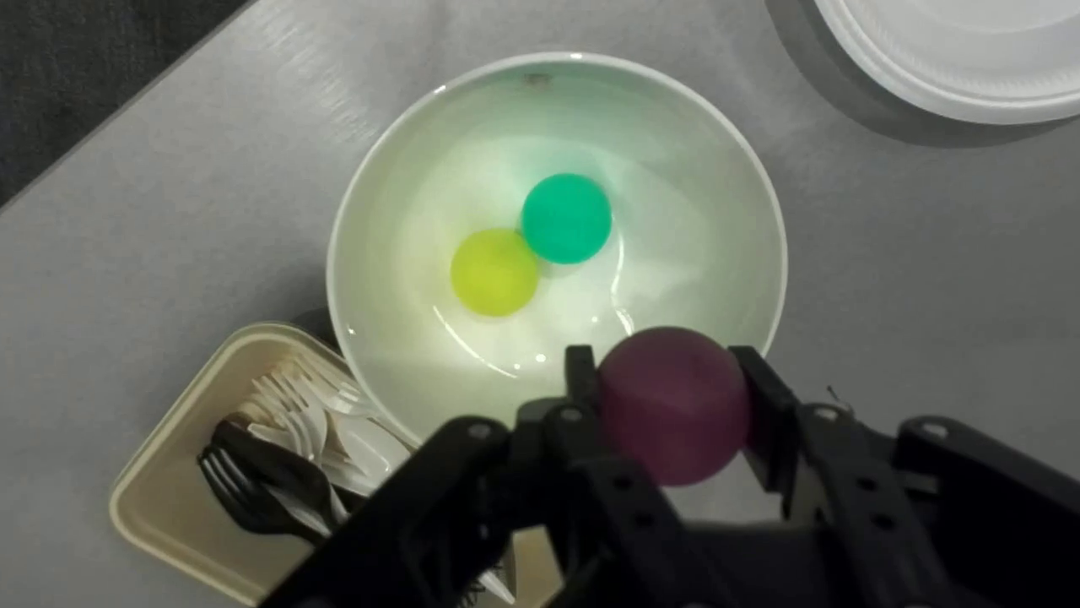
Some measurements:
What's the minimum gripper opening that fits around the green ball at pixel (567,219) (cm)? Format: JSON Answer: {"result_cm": 3.9}
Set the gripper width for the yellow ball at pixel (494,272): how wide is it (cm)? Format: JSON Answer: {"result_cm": 4.0}
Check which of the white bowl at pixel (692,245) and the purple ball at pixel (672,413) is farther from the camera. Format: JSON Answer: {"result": "white bowl"}
